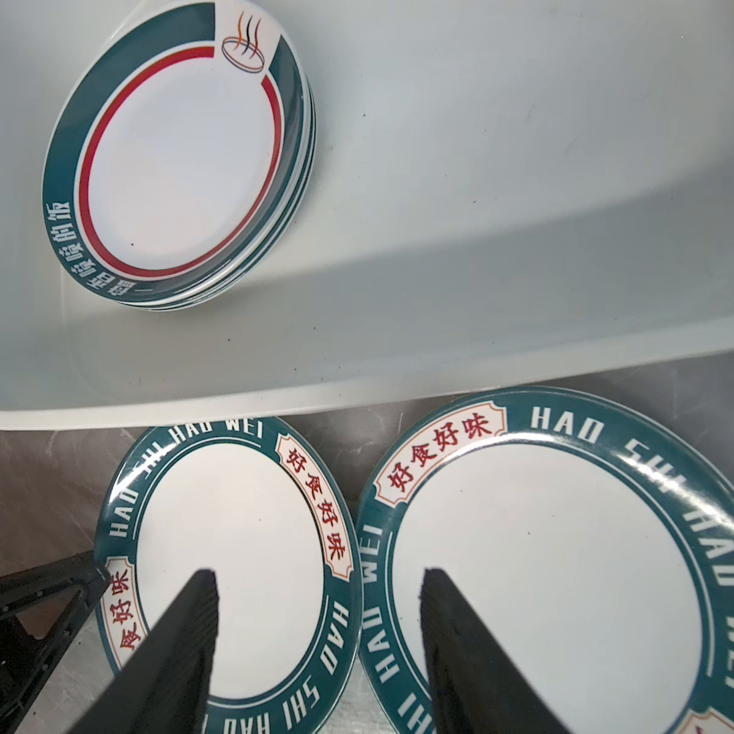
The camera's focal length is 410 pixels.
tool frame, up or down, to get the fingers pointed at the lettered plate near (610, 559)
down

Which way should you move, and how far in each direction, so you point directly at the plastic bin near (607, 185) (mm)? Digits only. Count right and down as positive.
153, -65

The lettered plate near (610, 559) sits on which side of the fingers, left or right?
right

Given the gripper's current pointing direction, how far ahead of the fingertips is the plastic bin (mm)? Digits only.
166

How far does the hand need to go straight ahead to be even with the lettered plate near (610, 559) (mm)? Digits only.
70

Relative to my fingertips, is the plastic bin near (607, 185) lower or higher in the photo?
higher

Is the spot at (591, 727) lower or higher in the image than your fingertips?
lower

